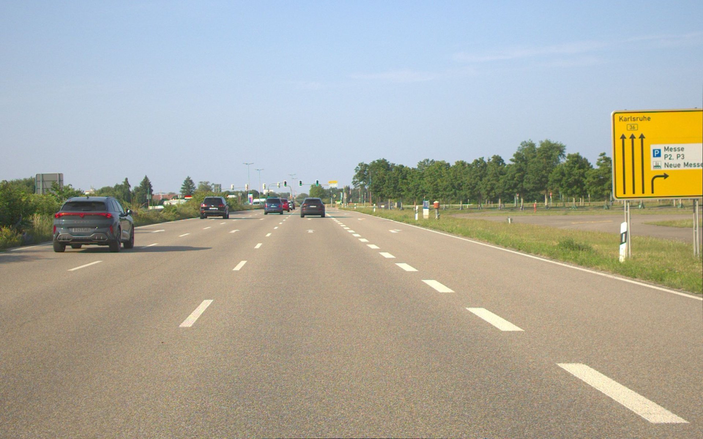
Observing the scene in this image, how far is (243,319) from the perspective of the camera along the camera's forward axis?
15.9 metres

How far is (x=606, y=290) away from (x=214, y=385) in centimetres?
1205

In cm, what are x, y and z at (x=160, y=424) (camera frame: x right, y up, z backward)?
(-129, -143, -859)

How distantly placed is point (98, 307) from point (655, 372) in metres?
9.01

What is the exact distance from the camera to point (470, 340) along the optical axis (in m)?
13.7

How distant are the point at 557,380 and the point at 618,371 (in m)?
0.86

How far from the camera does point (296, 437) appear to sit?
8137 mm

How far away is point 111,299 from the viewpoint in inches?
745

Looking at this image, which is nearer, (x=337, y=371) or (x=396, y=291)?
(x=337, y=371)

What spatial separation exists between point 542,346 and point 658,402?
11.7 ft

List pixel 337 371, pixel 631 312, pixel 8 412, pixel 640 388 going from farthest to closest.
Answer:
1. pixel 631 312
2. pixel 337 371
3. pixel 640 388
4. pixel 8 412

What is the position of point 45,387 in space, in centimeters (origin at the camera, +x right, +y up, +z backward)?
(-250, -141, -1033)

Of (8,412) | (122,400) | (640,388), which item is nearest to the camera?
(8,412)

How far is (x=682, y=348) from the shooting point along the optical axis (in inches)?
511

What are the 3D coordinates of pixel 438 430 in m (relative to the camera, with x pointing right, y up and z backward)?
(0.60, -1.43, -8.38)

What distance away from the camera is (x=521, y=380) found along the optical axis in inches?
419

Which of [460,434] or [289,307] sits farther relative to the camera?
[289,307]

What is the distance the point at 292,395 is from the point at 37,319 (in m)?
6.97

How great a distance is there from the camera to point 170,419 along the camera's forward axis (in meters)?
8.80

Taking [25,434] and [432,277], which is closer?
[25,434]

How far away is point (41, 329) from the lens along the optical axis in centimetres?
1457

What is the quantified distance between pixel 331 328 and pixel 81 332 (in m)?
2.91

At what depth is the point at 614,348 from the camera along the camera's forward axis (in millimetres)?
12959
